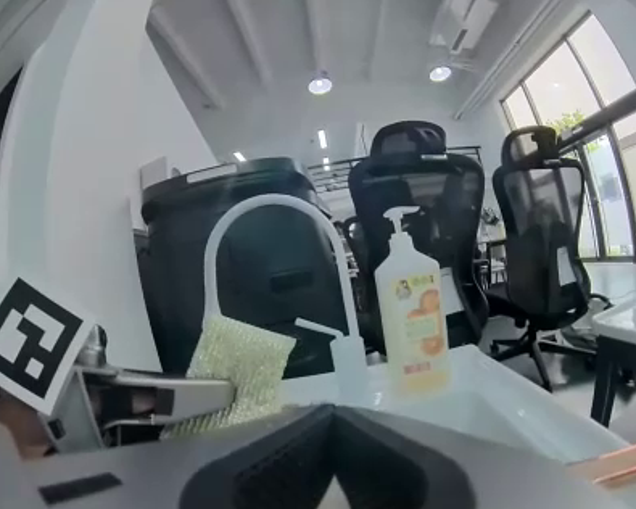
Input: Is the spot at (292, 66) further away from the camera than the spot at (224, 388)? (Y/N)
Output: Y.
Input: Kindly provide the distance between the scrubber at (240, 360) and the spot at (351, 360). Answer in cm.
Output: Approx. 21.8 cm.
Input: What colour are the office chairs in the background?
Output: The office chairs are black.
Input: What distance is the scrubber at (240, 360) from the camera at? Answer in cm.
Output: Approx. 20.5 cm.
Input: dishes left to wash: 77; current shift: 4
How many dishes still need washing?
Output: 77 dishes
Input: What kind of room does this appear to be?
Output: It looks like an office or workspace with a high ceiling and large windows.
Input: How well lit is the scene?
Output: Brightly lit, by windows and ceiling lights.
